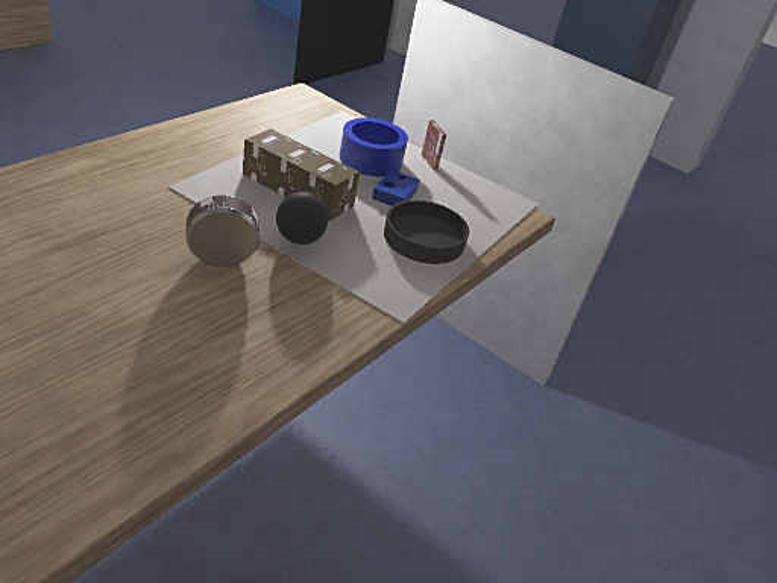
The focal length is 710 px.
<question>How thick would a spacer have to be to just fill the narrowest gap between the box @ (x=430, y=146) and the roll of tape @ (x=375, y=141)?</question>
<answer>43 mm</answer>
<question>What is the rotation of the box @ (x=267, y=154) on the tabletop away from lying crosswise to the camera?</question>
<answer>33 deg</answer>
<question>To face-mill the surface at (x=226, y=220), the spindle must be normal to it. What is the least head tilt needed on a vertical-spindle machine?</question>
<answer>89 deg</answer>
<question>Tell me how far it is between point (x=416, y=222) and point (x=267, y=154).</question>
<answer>227 mm</answer>
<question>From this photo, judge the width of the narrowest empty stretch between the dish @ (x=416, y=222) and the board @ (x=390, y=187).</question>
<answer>16 mm</answer>
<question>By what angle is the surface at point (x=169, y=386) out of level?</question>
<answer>0 deg</answer>
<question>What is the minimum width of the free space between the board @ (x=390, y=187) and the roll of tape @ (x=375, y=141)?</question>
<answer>10 mm</answer>
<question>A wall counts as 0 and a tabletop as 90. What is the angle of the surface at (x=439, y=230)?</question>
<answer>90 deg</answer>
